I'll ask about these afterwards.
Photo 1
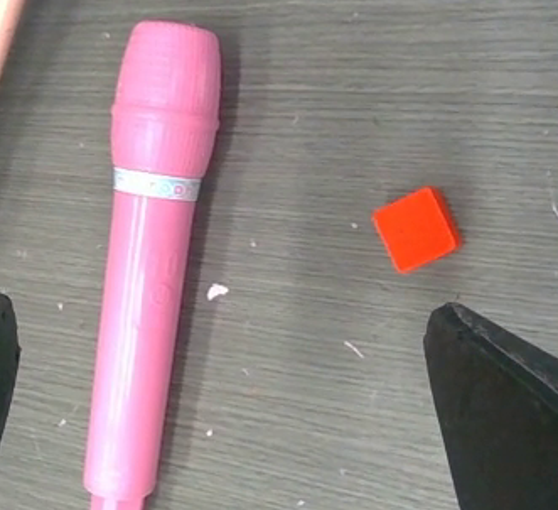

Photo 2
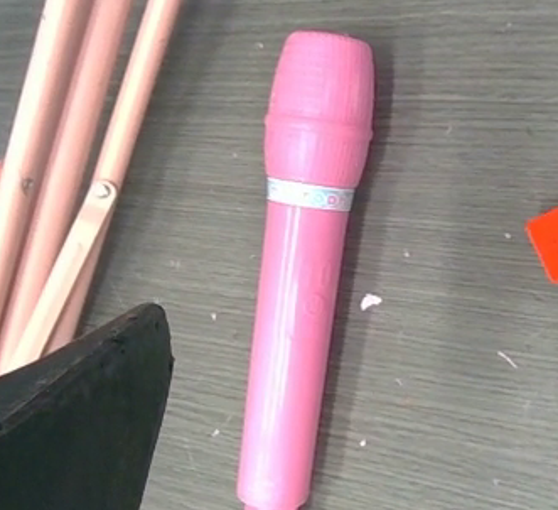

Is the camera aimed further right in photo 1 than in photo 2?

yes

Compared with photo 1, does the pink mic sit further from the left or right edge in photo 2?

left

